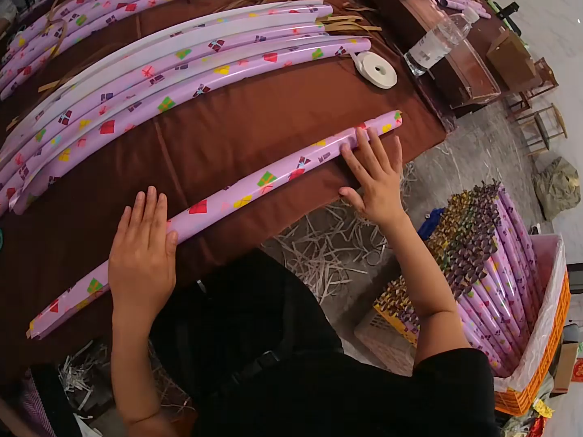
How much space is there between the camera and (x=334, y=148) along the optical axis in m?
0.336

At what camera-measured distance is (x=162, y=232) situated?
25.2 cm

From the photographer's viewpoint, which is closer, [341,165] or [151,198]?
[151,198]

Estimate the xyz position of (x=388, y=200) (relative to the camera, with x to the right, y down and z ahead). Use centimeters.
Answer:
(14.7, -2.8, 36.2)

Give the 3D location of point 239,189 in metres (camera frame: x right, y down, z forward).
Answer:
(-0.062, -0.034, 0.294)

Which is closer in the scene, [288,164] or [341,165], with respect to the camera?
[288,164]

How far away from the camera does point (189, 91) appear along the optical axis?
0.960ft

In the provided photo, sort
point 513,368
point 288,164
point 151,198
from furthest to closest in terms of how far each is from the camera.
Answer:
1. point 513,368
2. point 288,164
3. point 151,198

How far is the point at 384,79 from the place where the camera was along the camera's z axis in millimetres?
403

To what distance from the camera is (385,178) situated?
0.353 meters

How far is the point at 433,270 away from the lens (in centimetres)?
35.4

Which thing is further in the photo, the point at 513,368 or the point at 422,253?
the point at 513,368

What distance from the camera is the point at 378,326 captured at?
1088 millimetres

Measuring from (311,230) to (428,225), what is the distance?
732mm

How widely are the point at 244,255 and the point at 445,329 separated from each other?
29.4 cm

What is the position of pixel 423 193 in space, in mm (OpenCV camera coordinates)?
(819, -154, 1398)

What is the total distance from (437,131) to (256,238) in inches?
16.79

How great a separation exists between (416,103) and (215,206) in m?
0.441

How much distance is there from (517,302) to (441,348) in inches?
24.99

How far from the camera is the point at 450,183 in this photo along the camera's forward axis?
4.808 feet

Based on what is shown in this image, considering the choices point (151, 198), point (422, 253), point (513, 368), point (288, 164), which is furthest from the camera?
point (513, 368)

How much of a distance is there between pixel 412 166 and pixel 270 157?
4.283 feet

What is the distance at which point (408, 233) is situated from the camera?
0.373 metres
